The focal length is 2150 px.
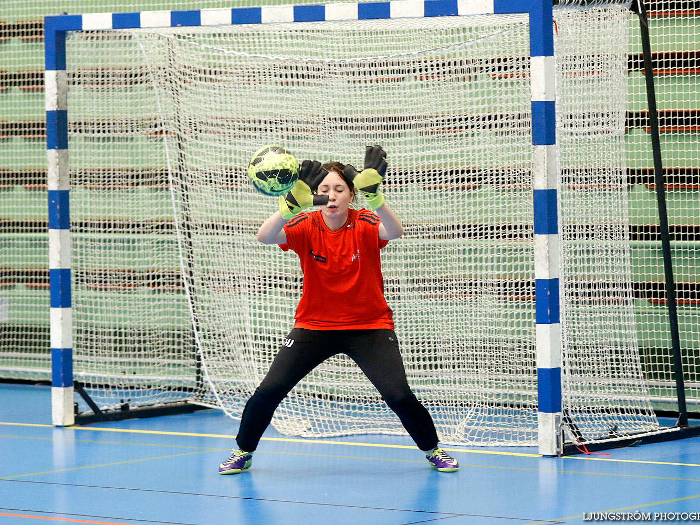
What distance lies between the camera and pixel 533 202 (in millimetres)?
12698

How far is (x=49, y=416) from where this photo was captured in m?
16.3

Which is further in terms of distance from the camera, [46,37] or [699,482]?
[46,37]

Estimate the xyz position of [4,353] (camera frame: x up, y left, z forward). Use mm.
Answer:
(-859, 3276, 20336)

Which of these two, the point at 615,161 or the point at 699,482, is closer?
the point at 699,482

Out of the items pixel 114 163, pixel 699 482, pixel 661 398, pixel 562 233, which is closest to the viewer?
pixel 699 482

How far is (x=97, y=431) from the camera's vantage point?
14.8m

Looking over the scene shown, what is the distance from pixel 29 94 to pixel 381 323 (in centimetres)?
985

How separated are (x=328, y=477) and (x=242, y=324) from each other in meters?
4.19

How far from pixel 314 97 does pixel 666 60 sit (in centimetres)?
265

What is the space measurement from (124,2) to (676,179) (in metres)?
6.32

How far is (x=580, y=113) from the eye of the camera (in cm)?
1360

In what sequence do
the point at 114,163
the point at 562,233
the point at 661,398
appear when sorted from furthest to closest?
the point at 114,163 > the point at 661,398 > the point at 562,233

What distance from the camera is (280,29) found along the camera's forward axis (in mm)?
14358

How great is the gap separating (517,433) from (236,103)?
3464mm

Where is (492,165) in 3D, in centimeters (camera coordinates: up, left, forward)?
(68, -100, 1504)

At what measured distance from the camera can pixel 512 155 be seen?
47.6ft

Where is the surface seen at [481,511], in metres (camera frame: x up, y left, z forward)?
(-1.14, -0.60, 9.83)

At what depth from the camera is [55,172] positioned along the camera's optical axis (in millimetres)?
14870

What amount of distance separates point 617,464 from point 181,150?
535 centimetres

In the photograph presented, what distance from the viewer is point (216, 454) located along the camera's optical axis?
43.3 feet

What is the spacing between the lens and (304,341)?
11718mm
